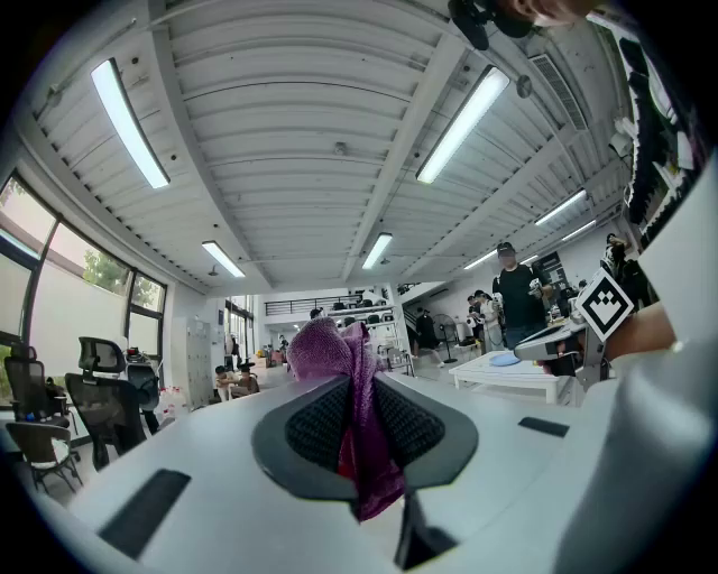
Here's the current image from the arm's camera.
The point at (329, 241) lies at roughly 302 centimetres from the camera.
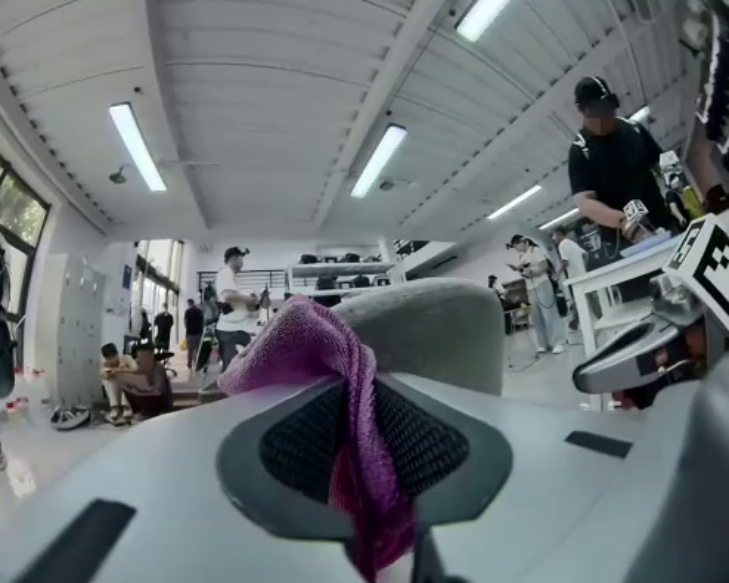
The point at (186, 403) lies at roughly 219 centimetres from the camera.
